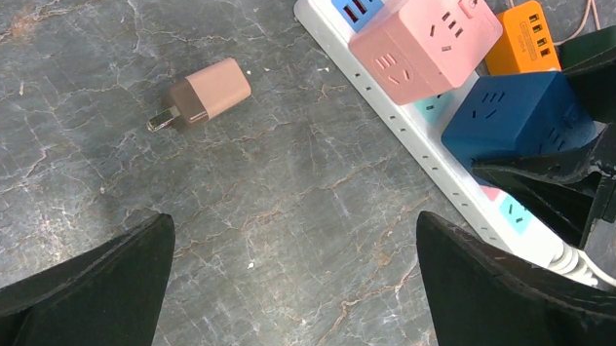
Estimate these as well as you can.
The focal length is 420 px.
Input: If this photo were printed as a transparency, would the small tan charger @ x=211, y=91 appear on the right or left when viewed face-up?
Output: left
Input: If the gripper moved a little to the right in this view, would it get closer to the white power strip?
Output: yes
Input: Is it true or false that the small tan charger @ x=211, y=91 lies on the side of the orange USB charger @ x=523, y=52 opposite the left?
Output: false
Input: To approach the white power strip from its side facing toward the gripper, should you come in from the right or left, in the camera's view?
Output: left
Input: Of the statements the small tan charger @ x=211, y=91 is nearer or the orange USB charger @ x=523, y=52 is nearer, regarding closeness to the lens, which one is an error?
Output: the orange USB charger is nearer
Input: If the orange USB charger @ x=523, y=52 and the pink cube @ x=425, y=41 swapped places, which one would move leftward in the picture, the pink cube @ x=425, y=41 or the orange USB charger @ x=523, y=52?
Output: the orange USB charger
